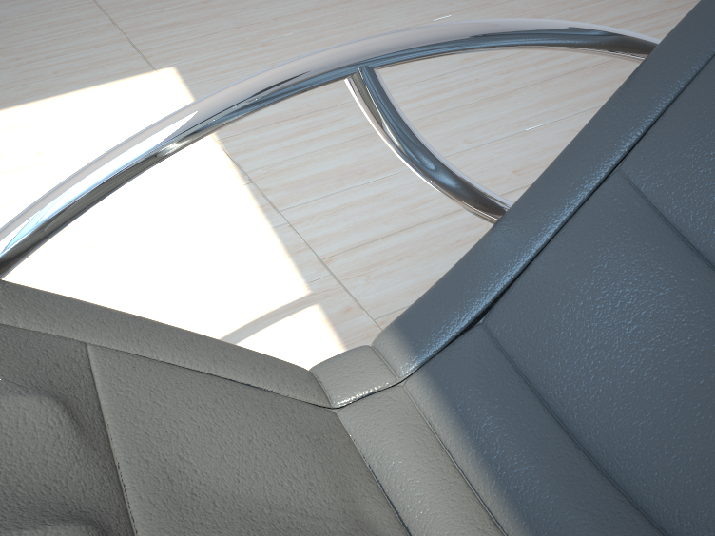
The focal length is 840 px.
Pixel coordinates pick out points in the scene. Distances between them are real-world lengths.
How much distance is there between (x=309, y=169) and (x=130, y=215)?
1.44 feet

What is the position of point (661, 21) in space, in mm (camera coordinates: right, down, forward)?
(1003, -815, 2707)

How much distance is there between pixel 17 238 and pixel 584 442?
0.51 m

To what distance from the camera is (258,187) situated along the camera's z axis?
206cm

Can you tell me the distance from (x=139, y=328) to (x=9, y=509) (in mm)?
256

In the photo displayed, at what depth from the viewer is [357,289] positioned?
1.63 metres

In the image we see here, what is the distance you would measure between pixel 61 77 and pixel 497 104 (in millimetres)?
1587

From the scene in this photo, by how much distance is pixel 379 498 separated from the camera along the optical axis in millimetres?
740

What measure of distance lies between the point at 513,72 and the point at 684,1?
837 mm

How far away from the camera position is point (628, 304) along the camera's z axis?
0.75m

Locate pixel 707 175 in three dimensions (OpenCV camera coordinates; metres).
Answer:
(0.32, -0.09, 0.76)

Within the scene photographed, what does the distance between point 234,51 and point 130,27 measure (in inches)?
26.9

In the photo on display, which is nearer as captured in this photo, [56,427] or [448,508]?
[56,427]

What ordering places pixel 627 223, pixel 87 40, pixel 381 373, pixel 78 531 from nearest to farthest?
1. pixel 78 531
2. pixel 627 223
3. pixel 381 373
4. pixel 87 40

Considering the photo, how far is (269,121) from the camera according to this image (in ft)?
7.89

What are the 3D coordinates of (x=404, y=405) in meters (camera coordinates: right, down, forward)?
(0.05, 0.13, 0.81)

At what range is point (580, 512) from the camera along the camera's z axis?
681 millimetres

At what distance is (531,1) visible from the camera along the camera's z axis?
121 inches

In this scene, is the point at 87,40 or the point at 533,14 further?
the point at 87,40

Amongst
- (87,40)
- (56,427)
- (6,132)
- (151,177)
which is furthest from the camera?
(87,40)

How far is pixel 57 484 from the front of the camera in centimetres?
54

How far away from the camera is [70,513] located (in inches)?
20.3

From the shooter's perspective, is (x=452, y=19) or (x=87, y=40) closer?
(x=452, y=19)
